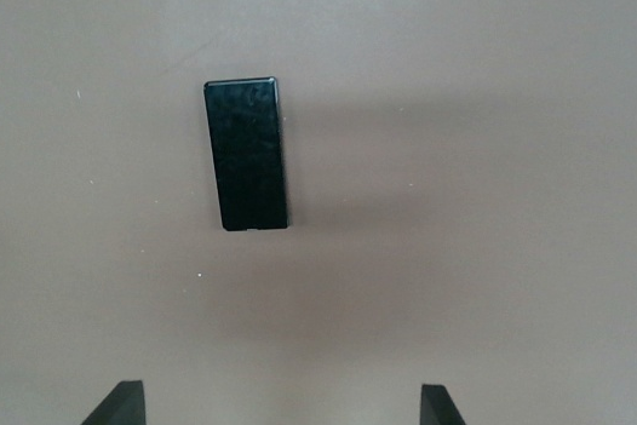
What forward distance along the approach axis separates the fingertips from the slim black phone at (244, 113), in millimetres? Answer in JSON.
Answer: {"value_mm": 320}
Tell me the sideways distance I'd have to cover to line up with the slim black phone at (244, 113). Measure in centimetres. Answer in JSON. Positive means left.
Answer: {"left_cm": 6.0}
